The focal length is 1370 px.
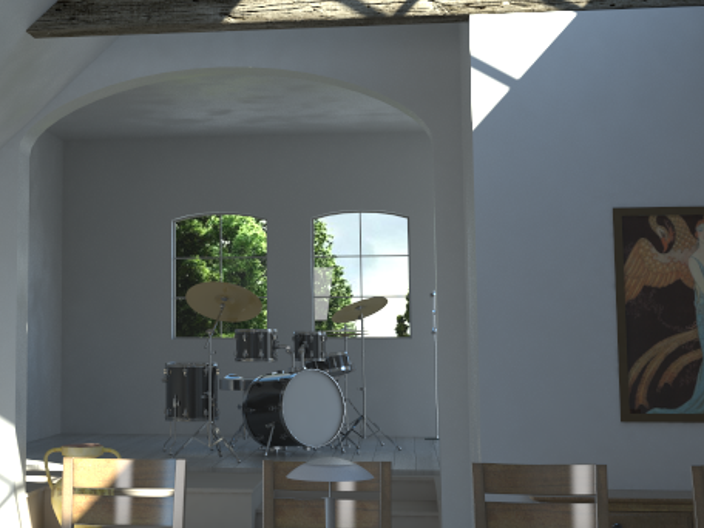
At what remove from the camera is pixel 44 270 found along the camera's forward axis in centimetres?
1288

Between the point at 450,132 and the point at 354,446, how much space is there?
445 centimetres

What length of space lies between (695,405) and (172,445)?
5.24 meters

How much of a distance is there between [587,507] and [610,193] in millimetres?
2400

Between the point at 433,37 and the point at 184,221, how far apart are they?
19.1 feet

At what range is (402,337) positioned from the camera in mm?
13504

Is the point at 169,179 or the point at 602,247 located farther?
the point at 169,179

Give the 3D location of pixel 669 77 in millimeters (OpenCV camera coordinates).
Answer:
(1567, -932, 7017)

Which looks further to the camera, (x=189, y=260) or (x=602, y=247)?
(x=189, y=260)

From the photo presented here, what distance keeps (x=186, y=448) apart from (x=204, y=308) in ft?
4.48

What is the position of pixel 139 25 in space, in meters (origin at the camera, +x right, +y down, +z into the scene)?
(-1.12, -1.27, 7.15)

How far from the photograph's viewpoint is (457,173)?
8.30m

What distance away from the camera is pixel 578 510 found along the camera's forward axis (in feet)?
16.3

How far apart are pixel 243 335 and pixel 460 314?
10.7ft

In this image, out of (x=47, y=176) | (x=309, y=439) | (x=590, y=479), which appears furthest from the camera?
(x=47, y=176)

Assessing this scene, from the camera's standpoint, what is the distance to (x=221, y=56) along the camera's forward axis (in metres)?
8.40

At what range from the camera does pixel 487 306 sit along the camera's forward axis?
699cm

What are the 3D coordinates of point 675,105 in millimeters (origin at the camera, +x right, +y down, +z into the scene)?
(1592, -792, 7008)

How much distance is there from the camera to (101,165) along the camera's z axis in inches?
536

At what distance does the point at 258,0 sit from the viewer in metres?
7.13

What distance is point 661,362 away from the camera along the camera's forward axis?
694cm

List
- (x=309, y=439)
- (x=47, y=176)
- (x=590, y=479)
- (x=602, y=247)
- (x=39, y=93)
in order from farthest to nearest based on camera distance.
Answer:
1. (x=47, y=176)
2. (x=309, y=439)
3. (x=39, y=93)
4. (x=602, y=247)
5. (x=590, y=479)

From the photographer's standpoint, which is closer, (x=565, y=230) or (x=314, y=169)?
(x=565, y=230)
